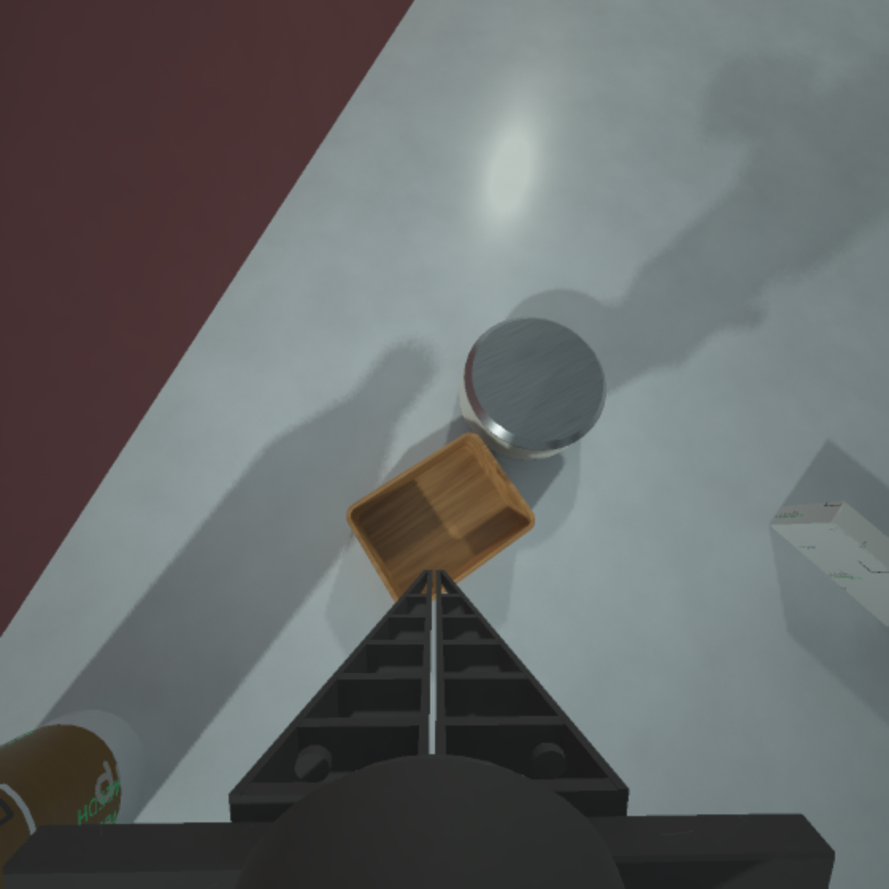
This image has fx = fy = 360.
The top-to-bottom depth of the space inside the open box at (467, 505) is 1.1 inches.
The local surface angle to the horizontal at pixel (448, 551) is 0°.
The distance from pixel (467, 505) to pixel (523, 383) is 3.1 inches.
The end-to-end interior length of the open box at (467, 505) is 3.1 inches.
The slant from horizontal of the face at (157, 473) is 0°.
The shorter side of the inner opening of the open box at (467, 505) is 2.3 inches.
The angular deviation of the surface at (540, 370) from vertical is 90°.
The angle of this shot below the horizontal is 75°.
